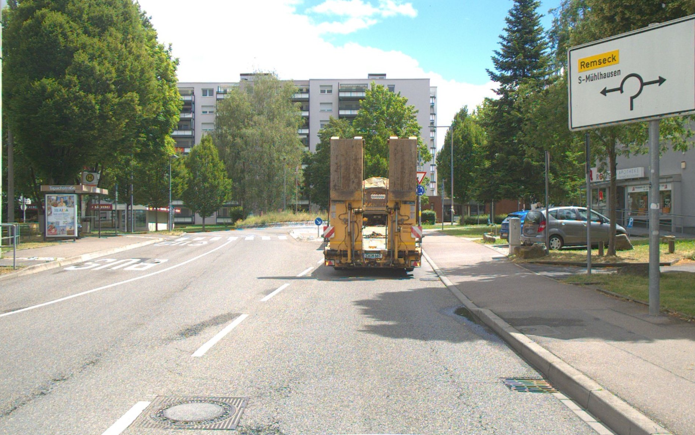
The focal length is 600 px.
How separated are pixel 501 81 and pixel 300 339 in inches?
1362

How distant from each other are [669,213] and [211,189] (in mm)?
51723

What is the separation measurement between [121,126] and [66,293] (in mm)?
18760

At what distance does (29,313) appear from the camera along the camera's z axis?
9.23 meters

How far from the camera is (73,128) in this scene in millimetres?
27890

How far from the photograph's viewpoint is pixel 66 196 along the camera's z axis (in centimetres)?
2776

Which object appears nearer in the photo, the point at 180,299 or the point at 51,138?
the point at 180,299

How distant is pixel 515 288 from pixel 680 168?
21.0m

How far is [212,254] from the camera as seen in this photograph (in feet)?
75.3

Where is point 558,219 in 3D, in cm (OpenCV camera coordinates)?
(772, 9, 2186)

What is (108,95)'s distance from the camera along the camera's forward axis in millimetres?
30761

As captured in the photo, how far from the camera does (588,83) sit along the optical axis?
9.23m

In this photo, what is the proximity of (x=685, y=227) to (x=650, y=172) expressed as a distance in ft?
11.8

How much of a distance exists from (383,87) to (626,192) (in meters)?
50.2

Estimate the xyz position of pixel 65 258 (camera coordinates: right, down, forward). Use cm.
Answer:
(-835, 115, 1781)

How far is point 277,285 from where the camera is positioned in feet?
43.7

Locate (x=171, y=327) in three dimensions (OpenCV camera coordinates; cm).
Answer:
(-242, 143, 826)

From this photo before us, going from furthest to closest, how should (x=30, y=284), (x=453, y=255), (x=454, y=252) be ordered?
1. (x=454, y=252)
2. (x=453, y=255)
3. (x=30, y=284)

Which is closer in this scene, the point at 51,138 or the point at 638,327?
the point at 638,327

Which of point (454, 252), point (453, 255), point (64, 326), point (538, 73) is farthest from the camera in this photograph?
point (454, 252)

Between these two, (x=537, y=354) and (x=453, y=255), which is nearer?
(x=537, y=354)

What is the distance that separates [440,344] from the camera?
7478mm

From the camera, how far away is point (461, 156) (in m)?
52.4
